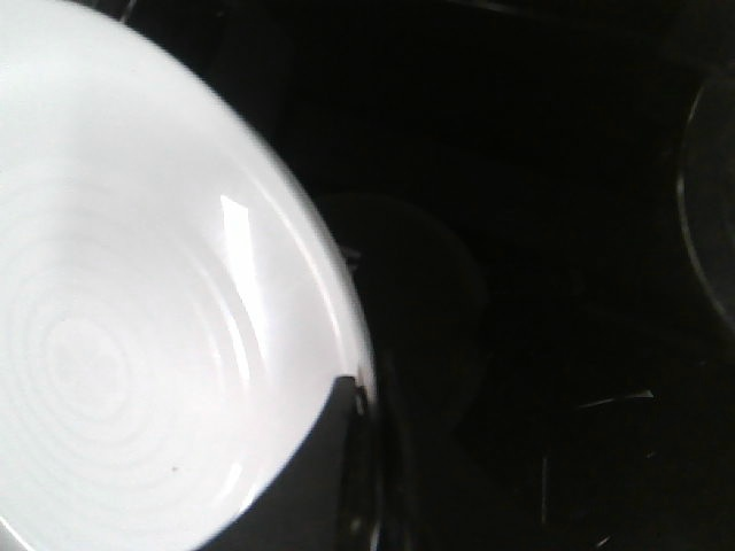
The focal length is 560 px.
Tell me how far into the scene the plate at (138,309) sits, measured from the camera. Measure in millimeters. Approximately 132 mm.
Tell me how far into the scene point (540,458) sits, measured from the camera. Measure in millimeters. Approximately 223 mm.
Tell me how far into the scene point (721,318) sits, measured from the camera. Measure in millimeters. Approximately 206 mm.
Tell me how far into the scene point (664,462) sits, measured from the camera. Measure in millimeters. Approximately 211 mm.
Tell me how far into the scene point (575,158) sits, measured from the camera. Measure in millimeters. Approximately 221 mm.
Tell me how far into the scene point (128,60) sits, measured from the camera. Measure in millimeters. Approximately 117 mm.
